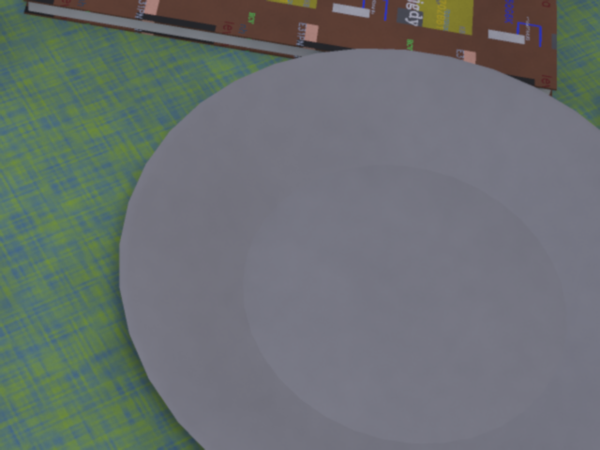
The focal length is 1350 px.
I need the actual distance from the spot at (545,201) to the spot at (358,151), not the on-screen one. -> Looks like 3.3 in.
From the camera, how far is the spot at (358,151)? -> That's 23.2 in.
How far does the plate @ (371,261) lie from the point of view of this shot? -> About 22.0 in from the camera.
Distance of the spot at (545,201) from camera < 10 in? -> no
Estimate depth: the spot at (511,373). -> About 21.1 in.
